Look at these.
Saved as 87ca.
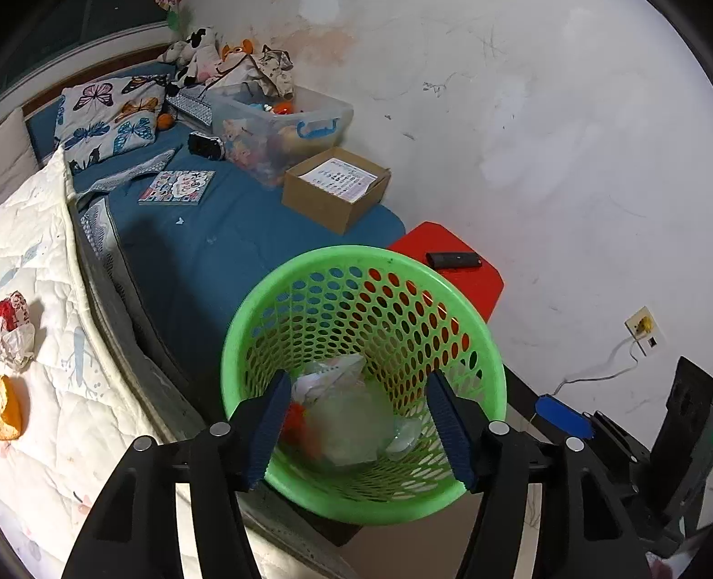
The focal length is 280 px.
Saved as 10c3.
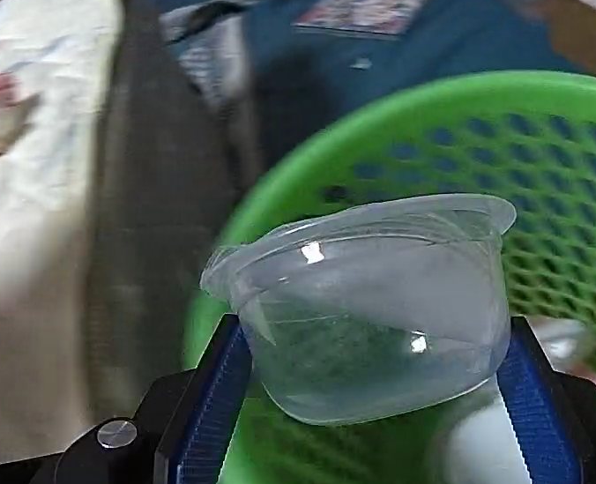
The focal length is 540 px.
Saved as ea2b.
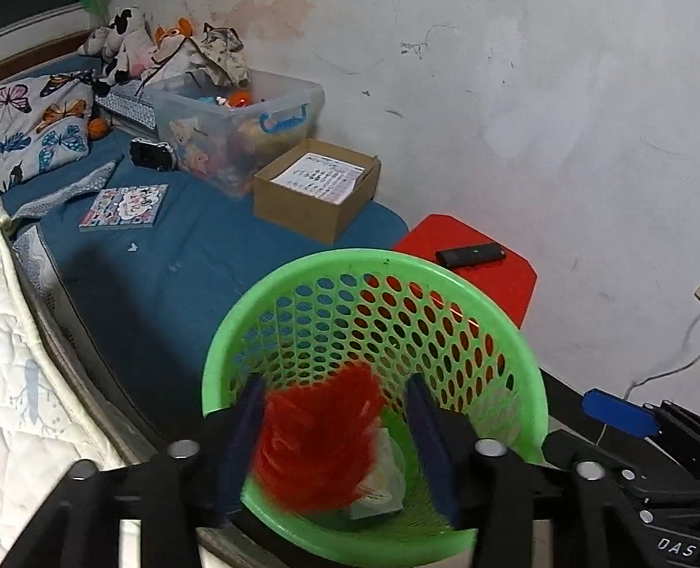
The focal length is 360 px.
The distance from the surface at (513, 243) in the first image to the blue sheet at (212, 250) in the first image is 77 centimeters.
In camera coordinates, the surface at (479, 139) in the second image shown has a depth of 29 centimeters.
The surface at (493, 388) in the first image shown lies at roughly 25 centimeters from the camera.
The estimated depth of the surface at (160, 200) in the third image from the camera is 78 centimeters.
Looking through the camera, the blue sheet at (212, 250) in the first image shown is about 58 centimeters away.
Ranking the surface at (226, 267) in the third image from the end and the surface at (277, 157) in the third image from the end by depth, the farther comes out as the surface at (277, 157) in the third image from the end.
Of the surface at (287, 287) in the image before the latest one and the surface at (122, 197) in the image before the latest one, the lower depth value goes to the surface at (287, 287) in the image before the latest one.
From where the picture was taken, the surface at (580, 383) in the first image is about 69 centimeters away.
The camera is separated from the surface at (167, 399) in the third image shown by 47 centimeters.
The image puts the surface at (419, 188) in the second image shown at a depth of 31 centimeters.
